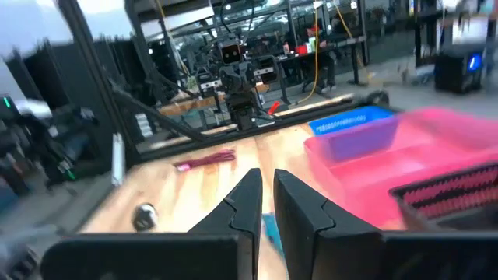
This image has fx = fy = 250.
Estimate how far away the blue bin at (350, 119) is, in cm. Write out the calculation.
Real span ≈ 15.8 cm
Opposite edges: (312, 129), (384, 109)
Span in the image = √((384 − 312)² + (129 − 109)²) = 75 px
Distance from the camera = focal length × real span ÷ span in the image = 250 × 15.8 ÷ 75 = 52.7 cm
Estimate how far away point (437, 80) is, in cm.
319.9
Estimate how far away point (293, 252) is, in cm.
8.3
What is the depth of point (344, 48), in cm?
453.2
